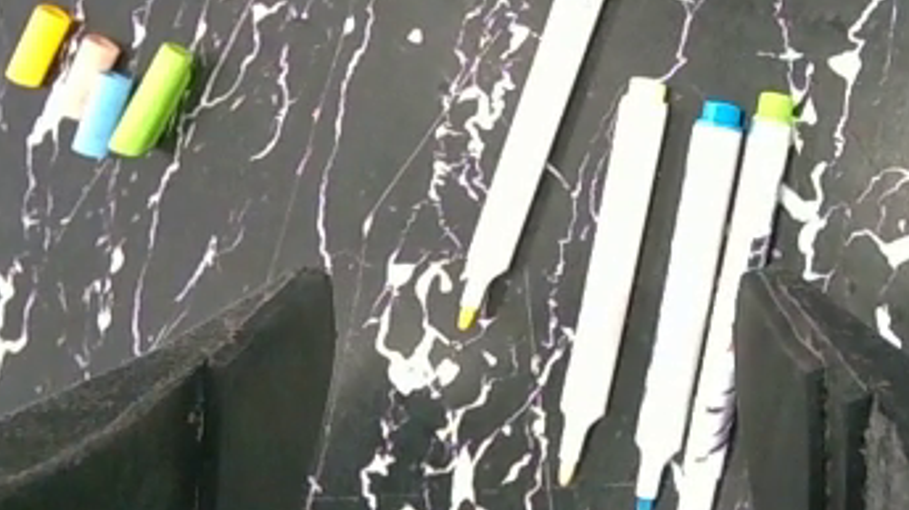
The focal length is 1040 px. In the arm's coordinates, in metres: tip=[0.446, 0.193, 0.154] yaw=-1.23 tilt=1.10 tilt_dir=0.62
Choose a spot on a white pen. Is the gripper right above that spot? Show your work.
White pen: at (712, 151)
Going straight down, the gripper lands at: (785, 301)
Error right in the image: about -0.016 m
Error up in the image: about 0.039 m
Image right, in the arm's axes = (cos(yaw), sin(yaw)) = (cos(-1.23), sin(-1.23)) = (0.334, -0.942)
Image up, in the arm's axes = (-sin(yaw), cos(yaw)) = (0.942, 0.334)
Move = error right * image right + error up * image up = -0.016 * (0.334, -0.942) + 0.039 * (0.942, 0.334) = (0.031, 0.028) m
Goal = tip + move = (0.446, 0.193) + (0.031, 0.028) = (0.477, 0.221) m
Distance to move = sqrt(0.031^2 + 0.028^2) = 0.042 m
Lined up (within 0.02 m)? 0.042 >= 0.02, so no
